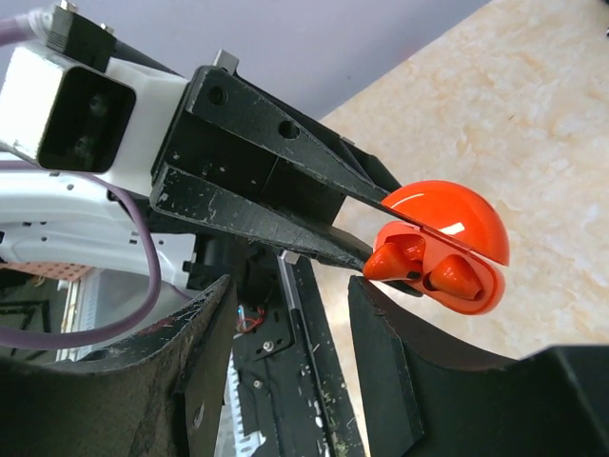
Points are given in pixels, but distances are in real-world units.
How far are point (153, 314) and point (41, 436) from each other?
0.69 meters

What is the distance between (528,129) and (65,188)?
1.616ft

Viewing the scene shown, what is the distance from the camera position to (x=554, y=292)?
35.7 centimetres

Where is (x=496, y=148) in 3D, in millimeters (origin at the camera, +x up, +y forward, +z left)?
(102, 452, -234)

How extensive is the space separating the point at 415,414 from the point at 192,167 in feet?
0.46

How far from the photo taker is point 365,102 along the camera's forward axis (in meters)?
0.61

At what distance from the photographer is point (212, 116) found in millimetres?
155

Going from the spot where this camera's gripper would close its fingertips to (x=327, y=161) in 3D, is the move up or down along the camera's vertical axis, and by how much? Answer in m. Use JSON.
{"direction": "up", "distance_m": 0.049}

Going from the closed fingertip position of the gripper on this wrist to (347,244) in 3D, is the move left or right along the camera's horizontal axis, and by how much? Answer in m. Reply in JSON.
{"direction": "right", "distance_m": 0.022}

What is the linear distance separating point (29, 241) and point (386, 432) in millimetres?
425

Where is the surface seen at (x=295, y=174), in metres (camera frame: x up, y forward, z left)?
(0.029, 0.193, 0.005)

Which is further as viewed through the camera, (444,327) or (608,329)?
(444,327)

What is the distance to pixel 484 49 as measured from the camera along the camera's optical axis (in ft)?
1.72

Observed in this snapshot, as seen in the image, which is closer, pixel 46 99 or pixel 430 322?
pixel 46 99

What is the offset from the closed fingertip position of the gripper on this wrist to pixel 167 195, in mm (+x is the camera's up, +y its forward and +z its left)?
(36, 11, 55)

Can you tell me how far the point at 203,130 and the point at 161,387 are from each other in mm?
127

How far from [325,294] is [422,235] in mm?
376

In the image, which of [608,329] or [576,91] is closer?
[608,329]

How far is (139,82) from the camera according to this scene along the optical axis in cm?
16.1

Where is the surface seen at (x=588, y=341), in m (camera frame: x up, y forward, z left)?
(-0.098, 0.328, -0.253)

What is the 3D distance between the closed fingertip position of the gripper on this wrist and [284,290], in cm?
39.3

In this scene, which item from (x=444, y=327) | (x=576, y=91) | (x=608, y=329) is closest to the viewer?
(x=608, y=329)

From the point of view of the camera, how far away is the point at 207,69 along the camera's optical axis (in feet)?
0.49

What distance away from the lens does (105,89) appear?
146 mm

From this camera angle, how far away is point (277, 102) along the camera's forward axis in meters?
0.17

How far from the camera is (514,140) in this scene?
1.454ft

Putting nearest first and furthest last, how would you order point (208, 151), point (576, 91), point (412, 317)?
point (412, 317)
point (208, 151)
point (576, 91)
